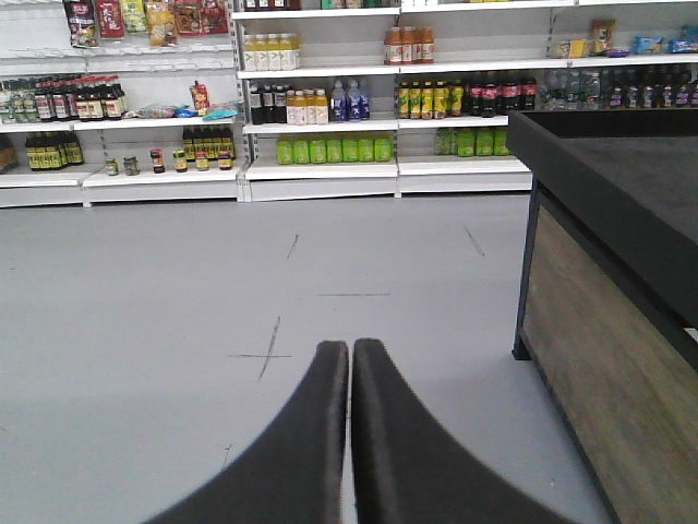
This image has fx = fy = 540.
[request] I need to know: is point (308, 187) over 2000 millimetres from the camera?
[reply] yes
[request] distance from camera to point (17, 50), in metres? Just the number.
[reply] 3.181
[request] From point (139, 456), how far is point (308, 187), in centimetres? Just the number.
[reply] 196.8
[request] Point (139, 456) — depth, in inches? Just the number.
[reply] 53.0
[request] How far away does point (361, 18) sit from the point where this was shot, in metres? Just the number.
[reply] 3.076
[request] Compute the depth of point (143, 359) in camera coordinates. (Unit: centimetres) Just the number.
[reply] 172.4
